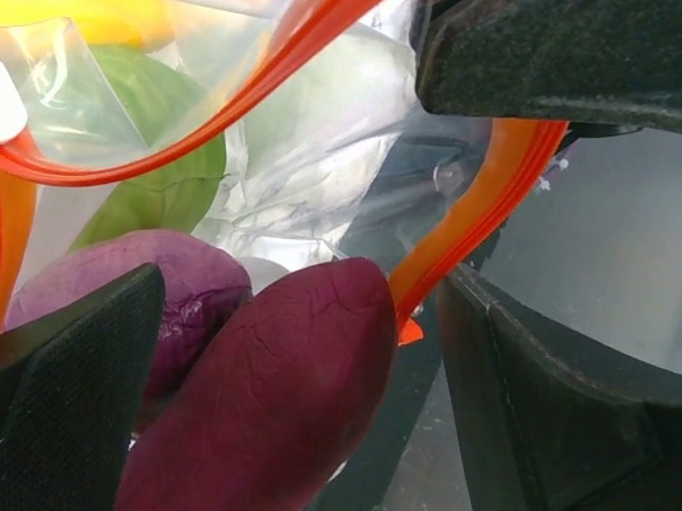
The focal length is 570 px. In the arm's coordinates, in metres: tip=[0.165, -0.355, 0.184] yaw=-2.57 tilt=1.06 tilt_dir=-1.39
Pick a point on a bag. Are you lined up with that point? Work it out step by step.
Bag: pixel (145, 4)
Spot straight below the gripper: (298, 273)
Error right in the image ≈ 0.007 m (measured in the arm's xy plane; from this camera angle, the point appears left of the landing spot)
Error up in the image ≈ 0.130 m
Image right, in the arm's axes = (cos(yaw), sin(yaw)) = (cos(-2.57), sin(-2.57)) = (-0.841, -0.541)
Image up, in the arm's axes = (-sin(yaw), cos(yaw)) = (0.541, -0.841)
Move = error right × image right + error up × image up = 0.007 × (-0.841, -0.541) + 0.130 × (0.541, -0.841) = (0.064, -0.113) m
Target = tip + move = (0.165, -0.355) + (0.064, -0.113) = (0.229, -0.468) m
Distance to move = √(0.064² + (-0.113)²) = 0.130 m
Lined up (within 0.02 m)? 0.130 ≥ 0.02, so no
